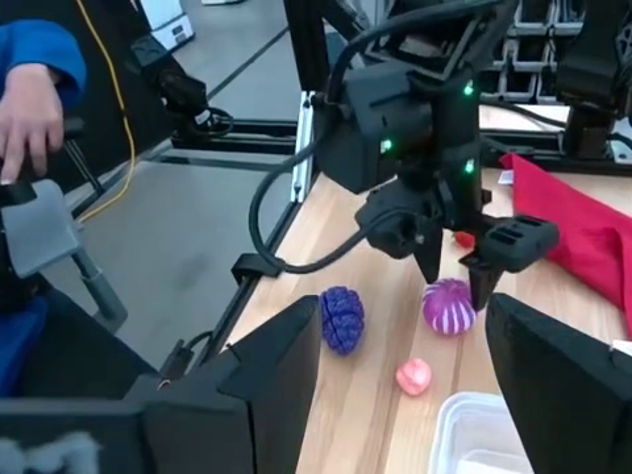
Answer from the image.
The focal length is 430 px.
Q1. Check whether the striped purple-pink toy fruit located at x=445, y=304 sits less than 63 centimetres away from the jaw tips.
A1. Yes.

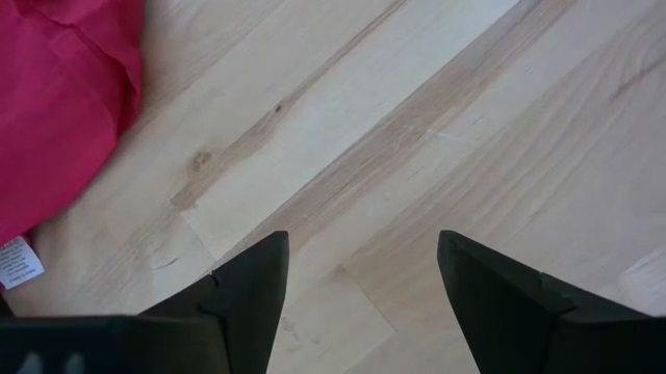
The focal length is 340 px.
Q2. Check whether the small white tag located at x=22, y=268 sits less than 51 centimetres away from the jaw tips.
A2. Yes.

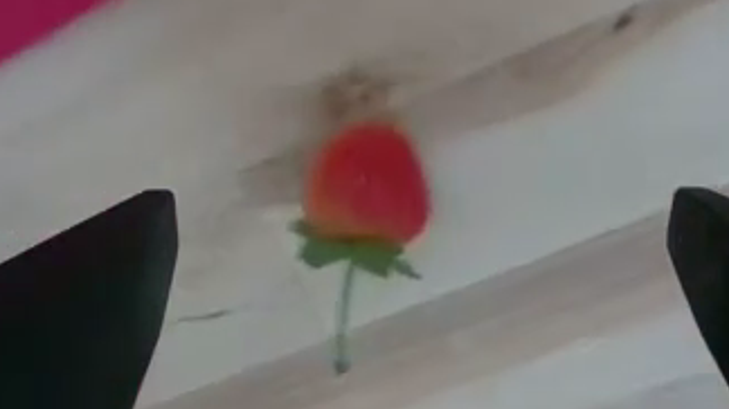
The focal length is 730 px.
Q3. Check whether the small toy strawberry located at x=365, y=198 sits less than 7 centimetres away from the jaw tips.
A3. Yes.

